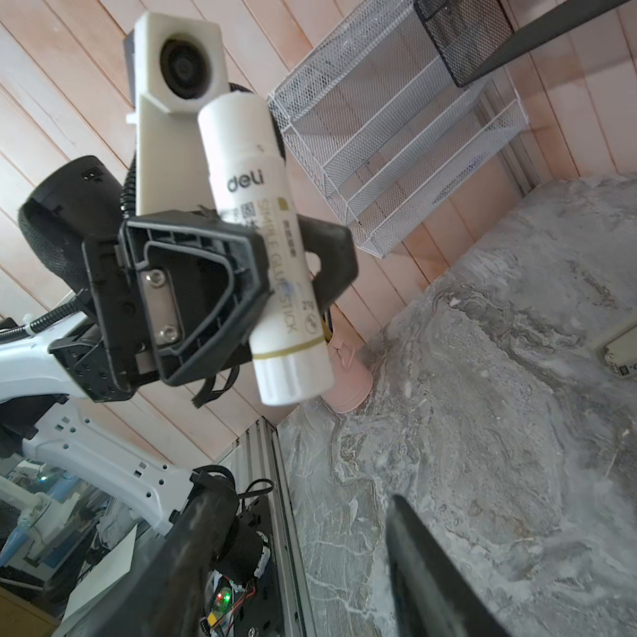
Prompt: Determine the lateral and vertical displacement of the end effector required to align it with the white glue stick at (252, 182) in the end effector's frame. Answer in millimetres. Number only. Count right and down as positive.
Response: -11, -72

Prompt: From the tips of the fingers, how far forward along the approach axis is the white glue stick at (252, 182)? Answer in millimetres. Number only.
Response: 49

